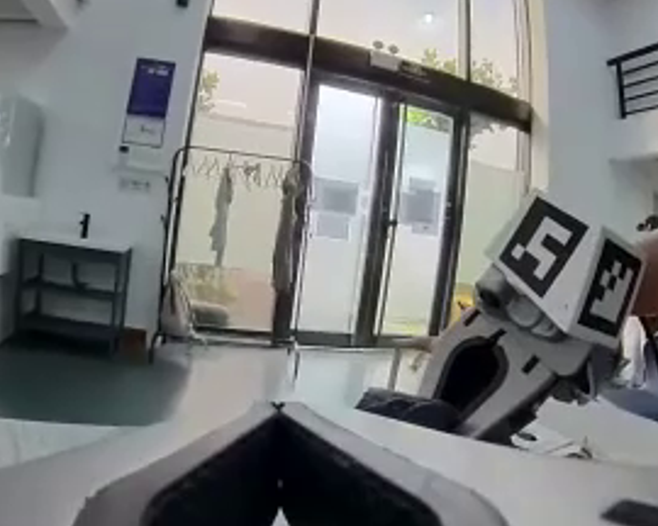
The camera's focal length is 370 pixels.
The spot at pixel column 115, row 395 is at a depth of 1.75 m.
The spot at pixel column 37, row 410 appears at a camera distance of 1.39 m.
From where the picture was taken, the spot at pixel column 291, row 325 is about 3.03 m away.
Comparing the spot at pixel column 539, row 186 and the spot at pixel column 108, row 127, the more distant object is the spot at pixel column 539, row 186.
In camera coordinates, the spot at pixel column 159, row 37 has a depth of 2.22 m.
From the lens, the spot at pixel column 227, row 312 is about 2.90 m away.
